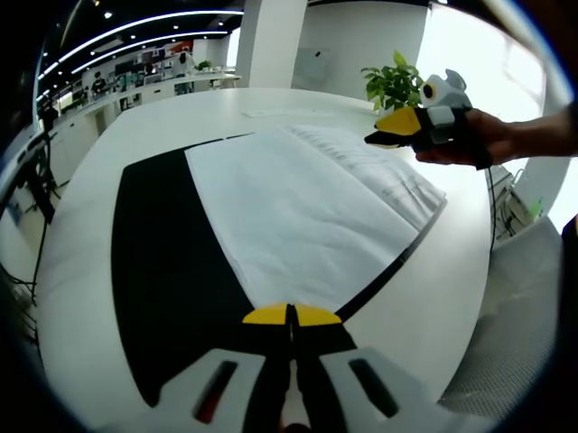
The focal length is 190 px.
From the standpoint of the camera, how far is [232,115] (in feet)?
1.372

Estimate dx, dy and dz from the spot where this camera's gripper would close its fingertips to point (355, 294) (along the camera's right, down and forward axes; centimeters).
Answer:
(4.7, 0.3, 1.9)

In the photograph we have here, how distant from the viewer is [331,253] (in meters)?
0.157

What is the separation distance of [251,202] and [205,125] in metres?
0.279

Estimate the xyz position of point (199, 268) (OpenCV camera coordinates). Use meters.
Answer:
(-0.072, 0.040, 0.132)

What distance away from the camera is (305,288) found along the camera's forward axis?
133 millimetres

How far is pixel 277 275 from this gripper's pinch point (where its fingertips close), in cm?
3.0

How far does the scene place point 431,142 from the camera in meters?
0.164

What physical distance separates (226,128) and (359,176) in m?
0.274

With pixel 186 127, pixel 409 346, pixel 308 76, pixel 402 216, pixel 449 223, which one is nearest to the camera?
pixel 409 346

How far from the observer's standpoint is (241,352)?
6.2cm

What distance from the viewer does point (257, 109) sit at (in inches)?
18.66

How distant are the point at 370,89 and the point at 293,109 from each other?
0.540 meters

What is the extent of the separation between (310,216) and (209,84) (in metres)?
5.092

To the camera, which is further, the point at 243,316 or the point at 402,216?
the point at 402,216

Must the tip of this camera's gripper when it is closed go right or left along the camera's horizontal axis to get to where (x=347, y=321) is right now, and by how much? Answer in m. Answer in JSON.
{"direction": "right", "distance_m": 0.038}

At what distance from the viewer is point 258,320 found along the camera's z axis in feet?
0.289

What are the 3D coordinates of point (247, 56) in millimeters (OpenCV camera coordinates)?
(-633, -2288, 1940)

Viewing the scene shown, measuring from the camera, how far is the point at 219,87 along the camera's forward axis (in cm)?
374.0

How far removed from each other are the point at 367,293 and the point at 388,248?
0.056 meters

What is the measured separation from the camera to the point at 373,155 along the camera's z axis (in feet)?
1.073

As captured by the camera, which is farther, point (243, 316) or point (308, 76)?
point (308, 76)

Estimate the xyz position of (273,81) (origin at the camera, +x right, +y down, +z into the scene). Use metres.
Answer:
(-0.275, -2.037, 2.338)

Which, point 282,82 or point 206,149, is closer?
point 206,149

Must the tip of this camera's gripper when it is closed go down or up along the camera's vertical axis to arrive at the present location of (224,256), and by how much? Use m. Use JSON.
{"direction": "up", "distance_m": 0.026}

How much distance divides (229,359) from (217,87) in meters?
5.333

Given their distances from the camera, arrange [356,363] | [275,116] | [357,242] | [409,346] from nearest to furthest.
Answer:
[356,363] < [409,346] < [357,242] < [275,116]
